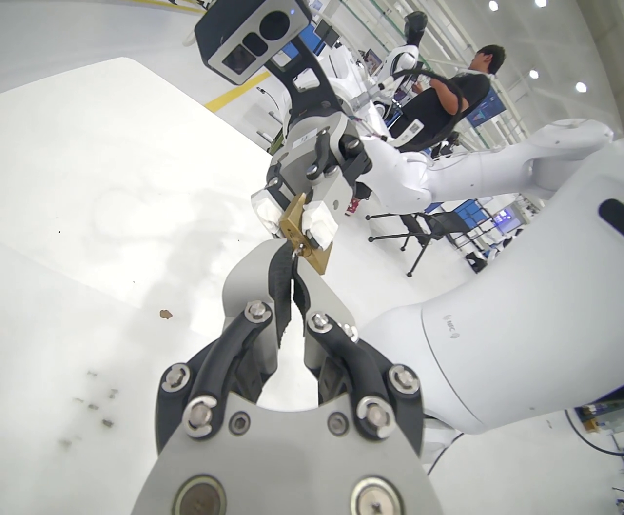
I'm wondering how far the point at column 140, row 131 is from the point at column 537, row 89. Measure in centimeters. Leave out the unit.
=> 645.9
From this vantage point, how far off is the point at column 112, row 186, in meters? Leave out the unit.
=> 0.323
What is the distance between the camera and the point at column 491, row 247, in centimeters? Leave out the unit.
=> 415.6
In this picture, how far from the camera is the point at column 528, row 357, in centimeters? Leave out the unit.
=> 26.3
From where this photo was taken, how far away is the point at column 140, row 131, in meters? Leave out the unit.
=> 0.414
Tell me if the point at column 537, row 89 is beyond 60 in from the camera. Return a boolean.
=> True
